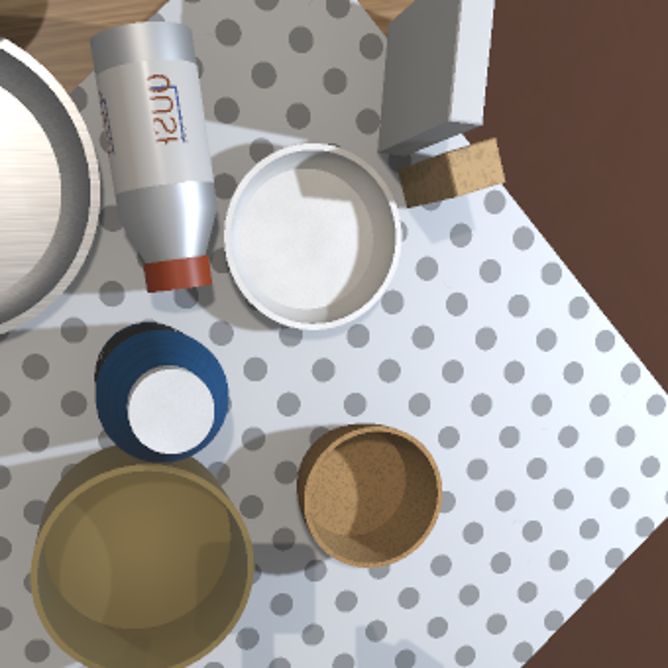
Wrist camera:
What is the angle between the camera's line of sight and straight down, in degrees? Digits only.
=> 17
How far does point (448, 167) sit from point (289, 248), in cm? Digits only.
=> 9
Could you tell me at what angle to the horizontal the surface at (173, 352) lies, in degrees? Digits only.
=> 61
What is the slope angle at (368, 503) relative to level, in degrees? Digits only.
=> 0
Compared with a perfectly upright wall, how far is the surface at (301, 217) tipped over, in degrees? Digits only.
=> 90
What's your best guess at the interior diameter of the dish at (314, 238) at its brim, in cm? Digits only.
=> 8
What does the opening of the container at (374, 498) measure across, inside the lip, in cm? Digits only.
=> 7
